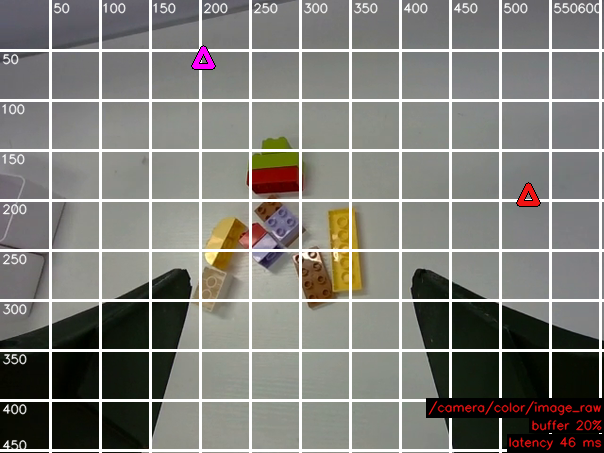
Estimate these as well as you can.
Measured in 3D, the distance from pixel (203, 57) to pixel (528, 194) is 49.6 cm.
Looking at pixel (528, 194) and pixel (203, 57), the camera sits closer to pixel (528, 194).
